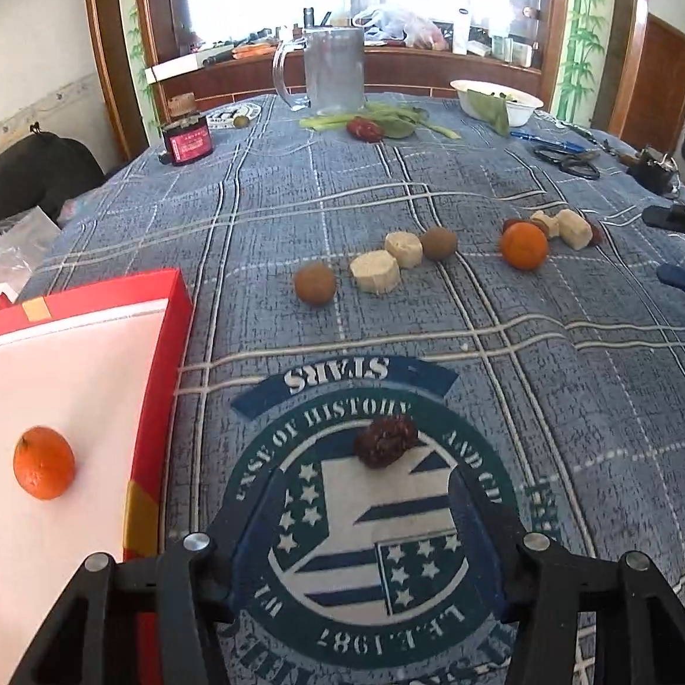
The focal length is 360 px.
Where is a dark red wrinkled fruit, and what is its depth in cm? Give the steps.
Location: (386, 442)
Endpoints: (358, 459), (412, 419)
Size in the image = √((412 − 358)² + (459 − 419)²) = 67 px
True size ≈ 2.8 cm
Depth = focal length × true size / size in the image = 360 × 2.8 / 67 = 15.0 cm
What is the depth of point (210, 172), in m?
0.317
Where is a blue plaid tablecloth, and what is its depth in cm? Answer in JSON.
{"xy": [577, 391], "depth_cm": 16.1}
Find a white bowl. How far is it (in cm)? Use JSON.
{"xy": [520, 112], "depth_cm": 40.2}
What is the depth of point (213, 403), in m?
0.161
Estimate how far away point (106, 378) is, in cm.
16.1
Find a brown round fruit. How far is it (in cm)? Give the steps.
Location: (315, 282)
Endpoints: (293, 284), (336, 284)
Size in the image = 336 − 293 = 43 px
True size ≈ 2.3 cm
Depth = focal length × true size / size in the image = 360 × 2.3 / 43 = 19.3 cm
